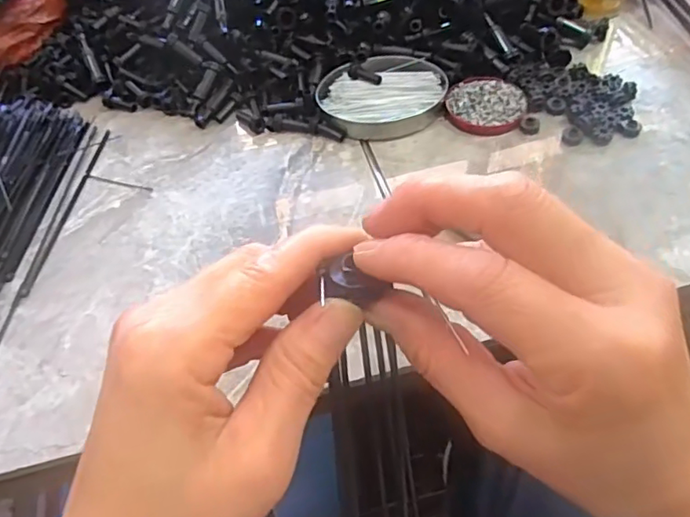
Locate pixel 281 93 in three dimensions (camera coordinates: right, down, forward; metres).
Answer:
(-0.069, -0.178, 0.591)

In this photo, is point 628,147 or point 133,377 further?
point 628,147

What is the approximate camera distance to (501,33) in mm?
608

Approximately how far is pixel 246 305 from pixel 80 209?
1.428 ft

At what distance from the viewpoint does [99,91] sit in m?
0.64

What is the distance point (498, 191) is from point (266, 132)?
0.46m

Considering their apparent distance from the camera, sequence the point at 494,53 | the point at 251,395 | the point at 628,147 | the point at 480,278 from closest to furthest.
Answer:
the point at 480,278, the point at 251,395, the point at 628,147, the point at 494,53

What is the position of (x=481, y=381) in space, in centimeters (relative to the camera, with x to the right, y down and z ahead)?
(4.3, 3.8, 18.1)

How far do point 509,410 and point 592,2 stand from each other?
64.1cm

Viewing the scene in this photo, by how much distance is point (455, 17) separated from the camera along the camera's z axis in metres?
0.60

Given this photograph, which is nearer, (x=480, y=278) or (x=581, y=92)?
(x=480, y=278)

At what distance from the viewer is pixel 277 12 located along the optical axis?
605 millimetres

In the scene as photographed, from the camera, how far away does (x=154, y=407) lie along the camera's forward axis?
159 millimetres

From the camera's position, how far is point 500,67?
1.943 feet

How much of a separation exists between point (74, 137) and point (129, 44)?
13.8cm

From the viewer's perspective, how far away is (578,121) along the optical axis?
1.794 feet

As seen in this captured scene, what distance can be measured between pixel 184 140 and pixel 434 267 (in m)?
0.49

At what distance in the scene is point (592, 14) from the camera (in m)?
0.67

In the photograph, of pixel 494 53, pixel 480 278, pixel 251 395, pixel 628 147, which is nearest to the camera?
pixel 480 278

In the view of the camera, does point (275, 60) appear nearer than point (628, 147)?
No

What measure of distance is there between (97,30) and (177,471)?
0.64 metres

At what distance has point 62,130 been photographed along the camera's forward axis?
0.59m

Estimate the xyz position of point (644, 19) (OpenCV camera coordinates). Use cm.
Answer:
(35.4, -28.4, 65.5)
